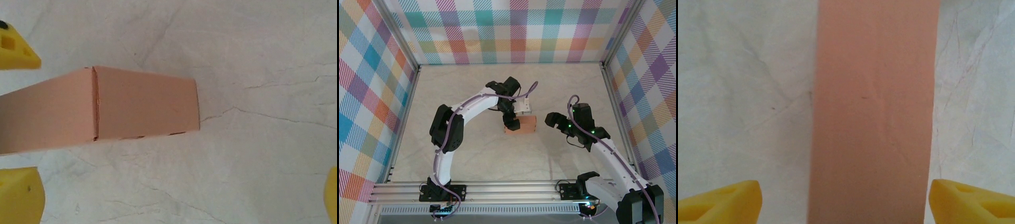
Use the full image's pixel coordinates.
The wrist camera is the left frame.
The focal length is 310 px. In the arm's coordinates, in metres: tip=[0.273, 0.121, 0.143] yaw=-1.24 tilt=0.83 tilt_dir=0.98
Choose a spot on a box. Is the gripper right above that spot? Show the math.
Box: pixel (86, 110)
Going straight down, the gripper lands at: (297, 148)
Gap right in the image ≈ -0.081 m
Gap up in the image ≈ 0.026 m
Image right, in the arm's axes = (cos(yaw), sin(yaw)) = (cos(-1.24), sin(-1.24)) = (0.325, -0.946)
Image up, in the arm's axes = (-sin(yaw), cos(yaw)) = (0.946, 0.325)
Move = gap right × image right + gap up × image up = -0.081 × (0.325, -0.946) + 0.026 × (0.946, 0.325) = (-0.002, 0.085) m
Target = tip + move = (0.273, 0.121) + (-0.002, 0.085) = (0.271, 0.206) m
Length of the move = √((-0.002)² + 0.085²) = 0.085 m
Lined up (within 0.02 m)? 0.085 ≥ 0.02, so no
